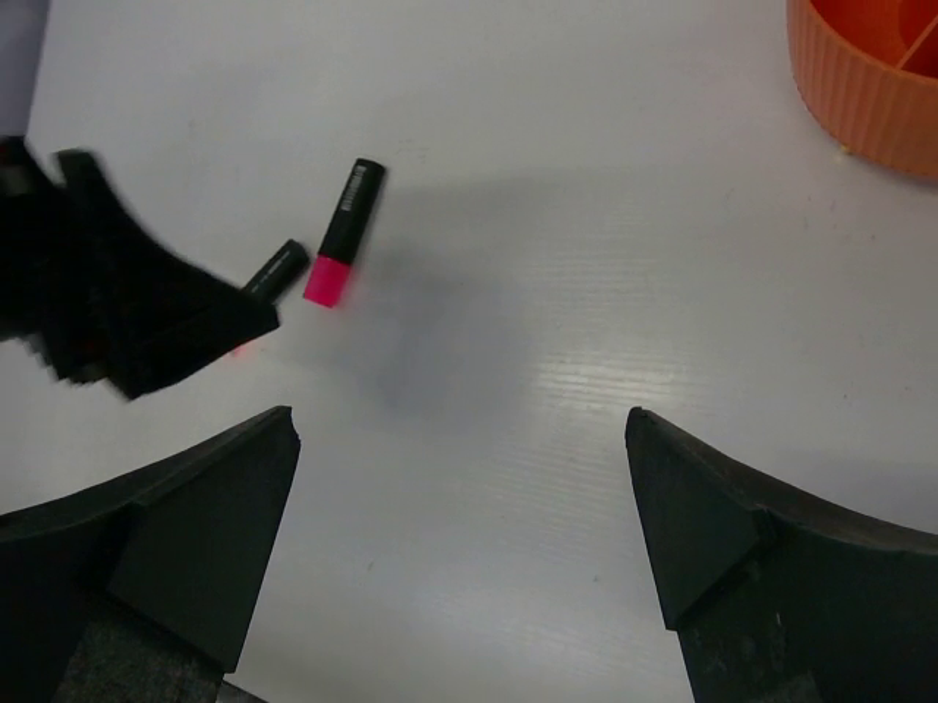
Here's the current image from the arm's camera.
The gripper tips — how far from the orange tub at pixel (865, 88)?
A: 188 millimetres B: 110 millimetres
Answer: A
